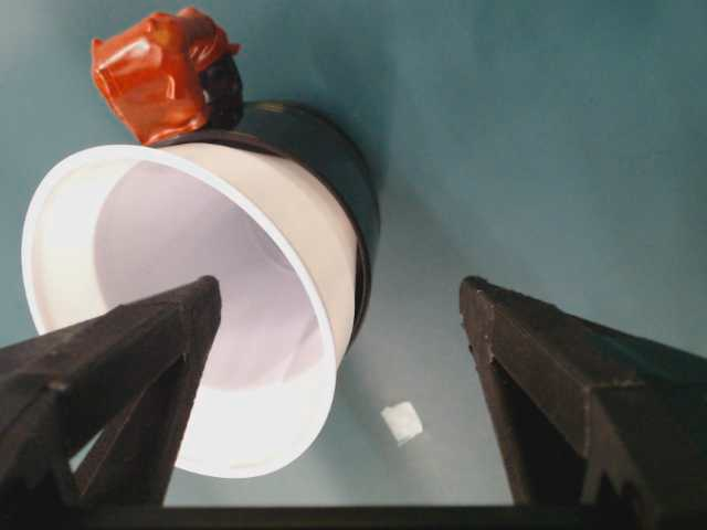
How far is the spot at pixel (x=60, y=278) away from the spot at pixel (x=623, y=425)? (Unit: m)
0.140
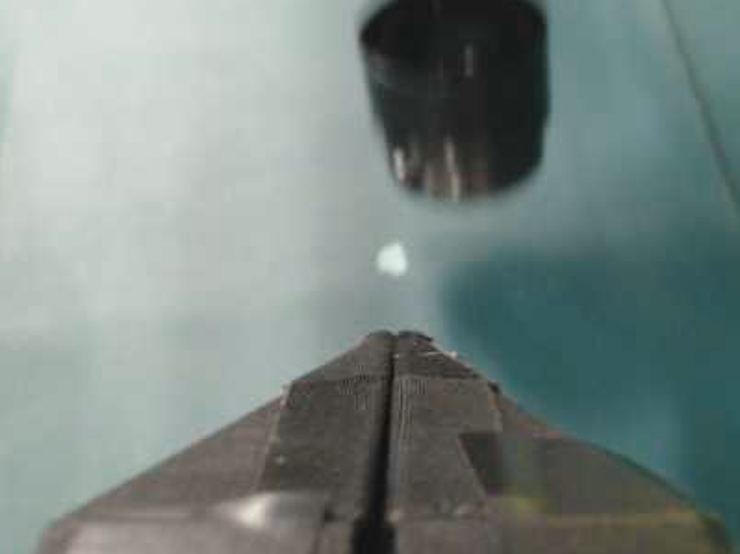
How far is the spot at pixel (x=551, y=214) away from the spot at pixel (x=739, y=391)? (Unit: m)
0.127
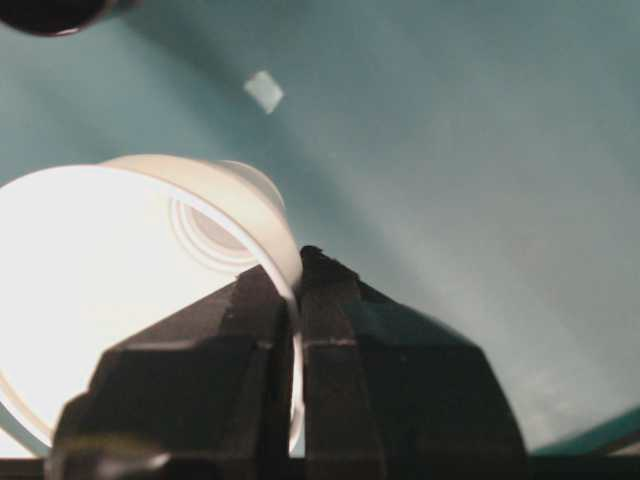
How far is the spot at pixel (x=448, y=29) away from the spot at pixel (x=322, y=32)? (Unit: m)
0.056
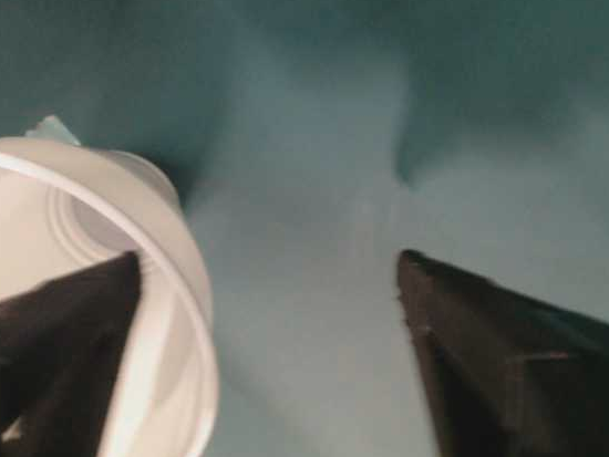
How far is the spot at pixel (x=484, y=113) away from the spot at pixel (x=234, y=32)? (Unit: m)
0.066
